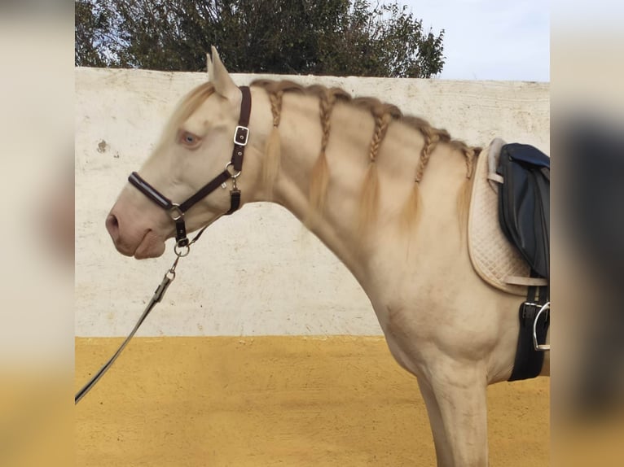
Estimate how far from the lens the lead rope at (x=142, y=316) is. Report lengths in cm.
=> 256.7 centimeters
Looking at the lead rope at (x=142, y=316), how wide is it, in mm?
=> 16 millimeters
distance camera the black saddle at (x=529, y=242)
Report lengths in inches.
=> 91.0 inches
